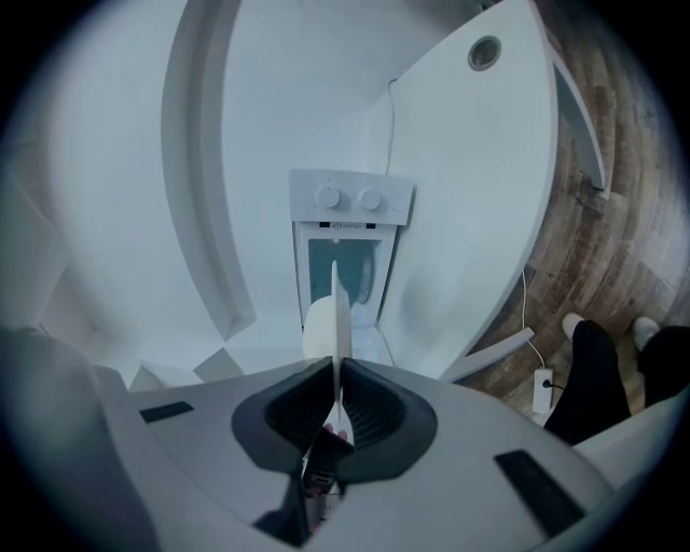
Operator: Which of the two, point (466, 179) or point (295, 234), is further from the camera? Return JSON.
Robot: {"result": "point (295, 234)"}
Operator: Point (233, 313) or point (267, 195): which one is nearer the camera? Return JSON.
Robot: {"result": "point (267, 195)"}
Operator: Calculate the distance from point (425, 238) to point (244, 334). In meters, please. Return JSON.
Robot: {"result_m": 0.932}
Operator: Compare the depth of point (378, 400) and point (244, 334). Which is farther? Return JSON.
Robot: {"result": "point (244, 334)"}
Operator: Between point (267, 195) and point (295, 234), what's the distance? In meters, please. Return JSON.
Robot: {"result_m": 0.368}
